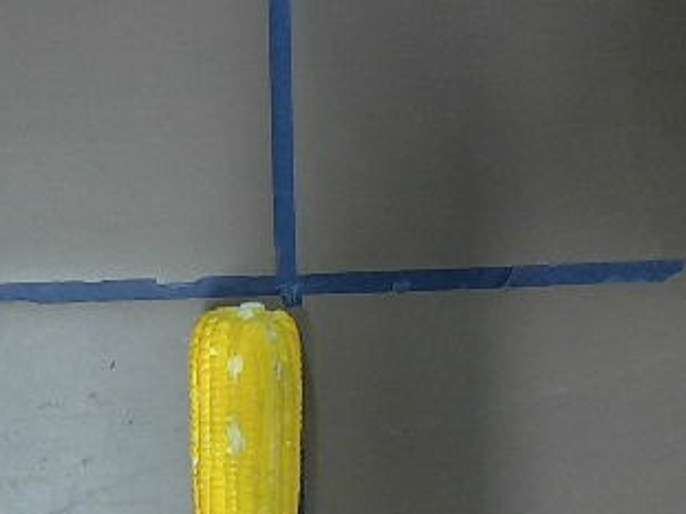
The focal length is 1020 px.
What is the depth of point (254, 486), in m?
0.443
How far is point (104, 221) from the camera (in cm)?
47.8
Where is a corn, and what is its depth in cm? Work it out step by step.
Position in the image: (243, 373)
Edges: (195, 497), (298, 497)
Span in the image = 298 − 195 = 103 px
Actual span ≈ 4.7 cm
Distance = focal length × actual span ÷ span in the image = 1020 × 4.7 ÷ 103 = 46.5 cm
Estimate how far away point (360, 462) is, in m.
0.494
